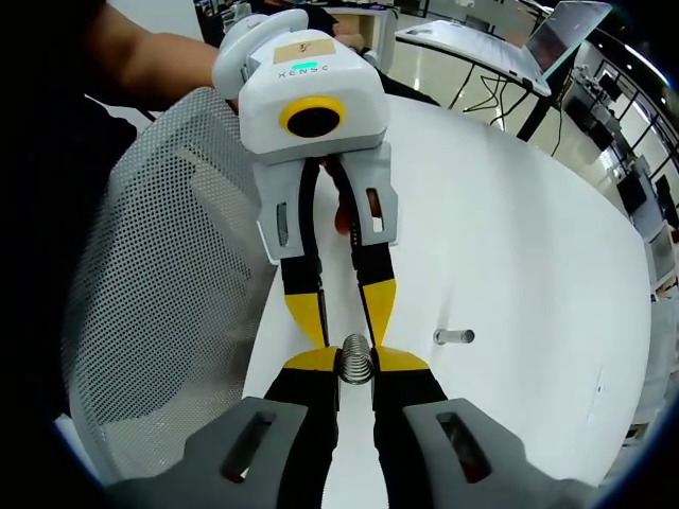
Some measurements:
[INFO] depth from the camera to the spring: 99 millimetres
